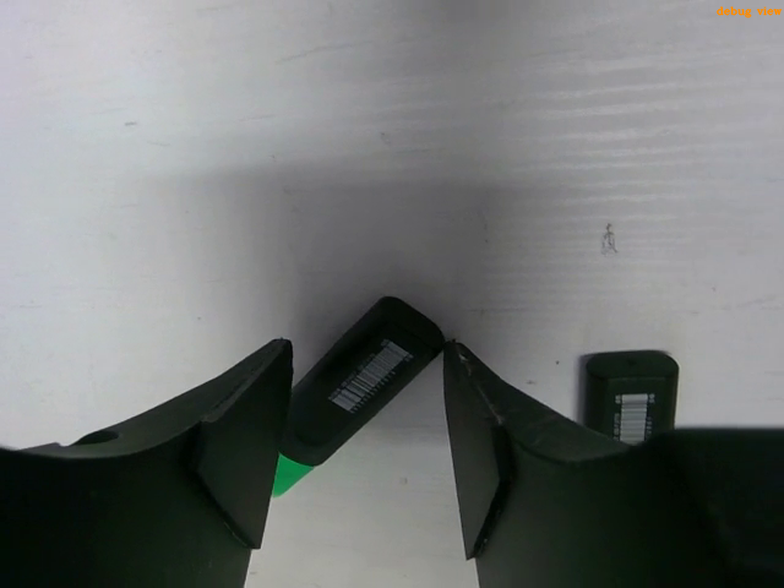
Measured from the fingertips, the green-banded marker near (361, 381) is 1 cm away.
